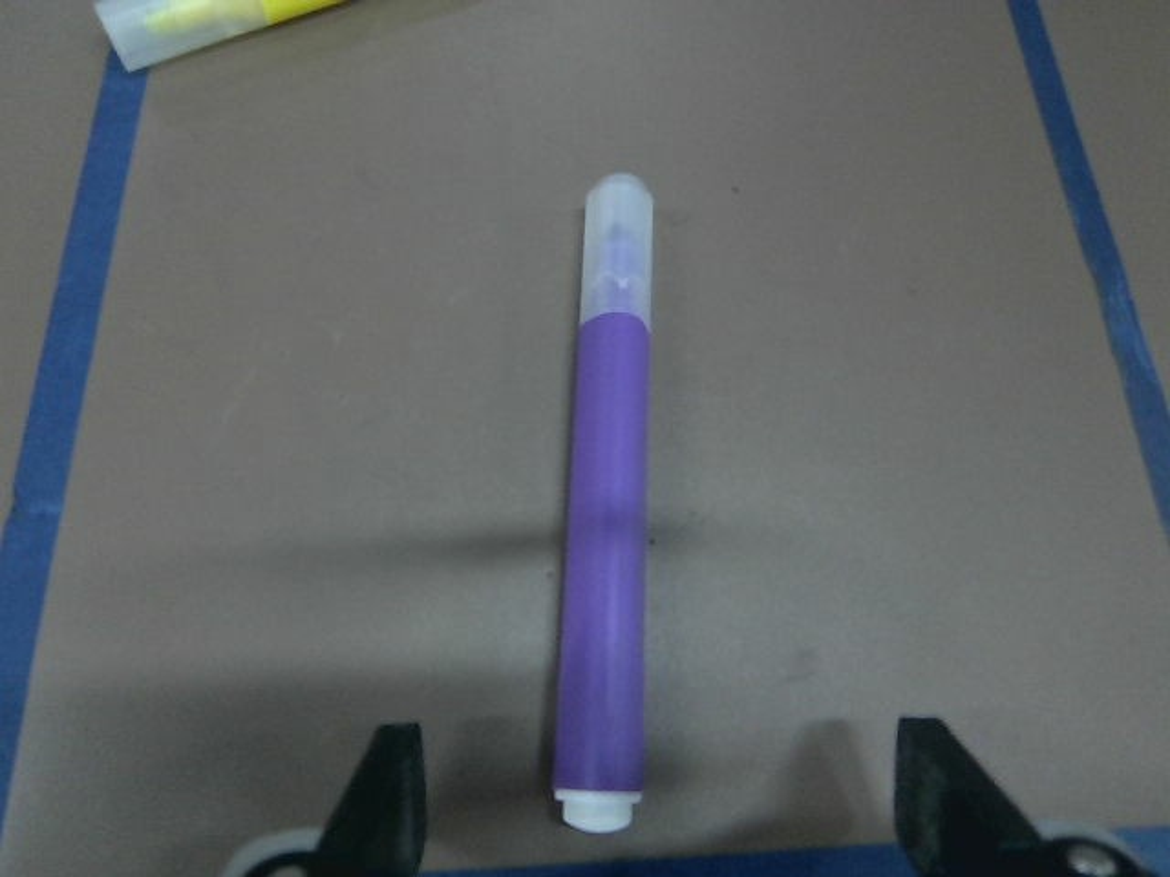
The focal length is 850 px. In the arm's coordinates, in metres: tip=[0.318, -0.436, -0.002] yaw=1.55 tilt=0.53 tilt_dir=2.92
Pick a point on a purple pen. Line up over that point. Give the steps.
Purple pen: pixel (607, 605)
Spot straight below the gripper: (654, 746)
Error right in the image ≈ -0.010 m
Error up in the image ≈ 0.025 m
Image right, in the arm's axes = (cos(yaw), sin(yaw)) = (cos(1.55), sin(1.55)) = (0.021, 1.000)
Image up, in the arm's axes = (-sin(yaw), cos(yaw)) = (-1.000, 0.021)
Move = error right × image right + error up × image up = -0.010 × (0.021, 1.000) + 0.025 × (-1.000, 0.021) = (-0.025, -0.009) m
Goal = tip + move = (0.318, -0.436) + (-0.025, -0.009) = (0.293, -0.445) m
Length of the move = √((-0.025)² + (-0.009)²) = 0.027 m
Already lined up (within 0.02 m)? 0.027 ≥ 0.02, so no
